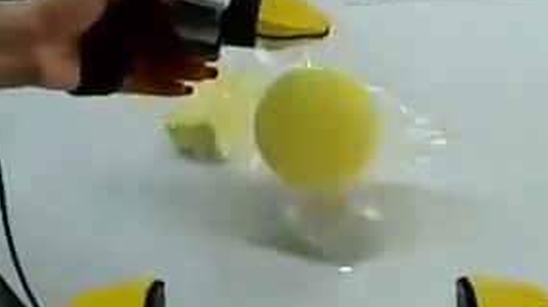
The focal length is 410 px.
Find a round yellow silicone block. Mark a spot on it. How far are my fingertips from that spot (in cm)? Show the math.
Where the fingertips would meet: pixel (344, 272), depth: about 12.8 cm
Round yellow silicone block: pixel (318, 123), depth: about 24.6 cm
Forward = object depth - fingertip depth = 24.6 - 12.8 = 11.8 cm
Right of the fingertips: about -0.7 cm
Down from the fingertips: about -4.5 cm
Distance = sqrt(forward^2 + right^2 + down^2) = sqrt(11.8^2 + (-0.7)^2 + (-4.5)^2) = 12.6 cm
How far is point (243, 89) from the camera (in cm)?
38.7
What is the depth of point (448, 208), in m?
0.251
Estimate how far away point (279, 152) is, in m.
0.254
